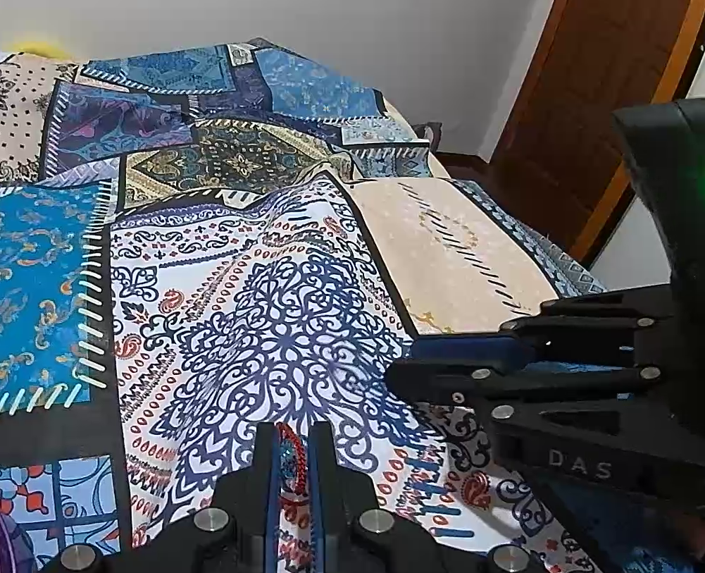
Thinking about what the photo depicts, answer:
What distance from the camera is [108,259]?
0.760 ft

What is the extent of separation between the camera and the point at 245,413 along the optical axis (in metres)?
0.148

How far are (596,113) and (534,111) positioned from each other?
0.372 meters

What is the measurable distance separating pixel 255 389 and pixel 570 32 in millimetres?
2187

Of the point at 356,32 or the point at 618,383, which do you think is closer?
the point at 618,383

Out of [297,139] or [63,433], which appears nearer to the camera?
[63,433]

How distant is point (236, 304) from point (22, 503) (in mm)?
145

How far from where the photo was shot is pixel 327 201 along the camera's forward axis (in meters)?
0.274

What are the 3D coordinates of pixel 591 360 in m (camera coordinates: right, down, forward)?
(0.102, 0.028, 0.162)

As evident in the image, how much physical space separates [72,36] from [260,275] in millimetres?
1303

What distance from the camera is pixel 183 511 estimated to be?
11.8cm

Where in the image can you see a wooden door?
(619, 36)

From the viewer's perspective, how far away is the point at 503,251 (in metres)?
0.349

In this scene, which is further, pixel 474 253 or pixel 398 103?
pixel 398 103

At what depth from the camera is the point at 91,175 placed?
1.137 ft

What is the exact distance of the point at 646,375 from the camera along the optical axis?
0.361 feet

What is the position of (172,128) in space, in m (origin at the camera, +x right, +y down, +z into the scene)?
(-0.240, -0.223, 0.533)

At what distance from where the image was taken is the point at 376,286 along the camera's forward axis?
0.237m

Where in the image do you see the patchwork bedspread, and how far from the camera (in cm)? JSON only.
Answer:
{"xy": [266, 311], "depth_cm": 19.1}
